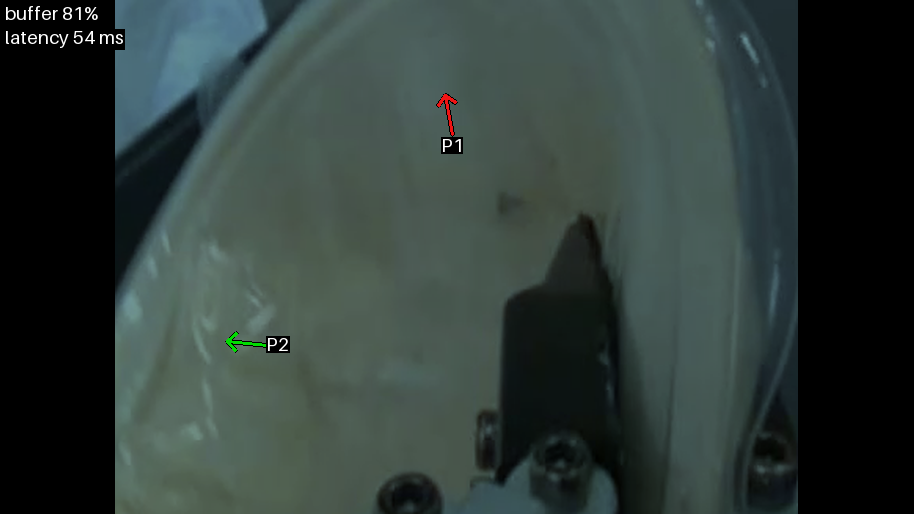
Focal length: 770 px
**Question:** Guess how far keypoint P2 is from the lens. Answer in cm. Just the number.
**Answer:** 20.9

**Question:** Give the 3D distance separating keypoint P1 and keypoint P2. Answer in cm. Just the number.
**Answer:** 8.0

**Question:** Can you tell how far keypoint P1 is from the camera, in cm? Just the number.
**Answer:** 17.4

